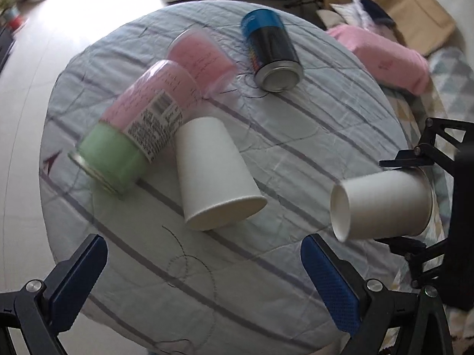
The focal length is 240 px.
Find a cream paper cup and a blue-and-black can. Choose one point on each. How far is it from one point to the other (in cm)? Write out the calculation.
Cream paper cup: pixel (221, 193), depth ≈ 16.9 cm
Blue-and-black can: pixel (278, 69), depth ≈ 24.7 cm
Gap in the image plane ≈ 15.3 cm
Depth gap = 24.7 - 16.9 = 7.8 cm
Distance = sqrt(gap in the image plane^2 + depth gap^2) = sqrt(15.3^2 + 7.8^2) = 17.2 cm
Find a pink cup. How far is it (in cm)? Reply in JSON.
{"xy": [193, 49], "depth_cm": 23.6}
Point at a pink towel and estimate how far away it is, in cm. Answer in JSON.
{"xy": [392, 73], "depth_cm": 71.1}
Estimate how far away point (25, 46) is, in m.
1.227
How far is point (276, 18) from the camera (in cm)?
26.6
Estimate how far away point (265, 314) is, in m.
0.199
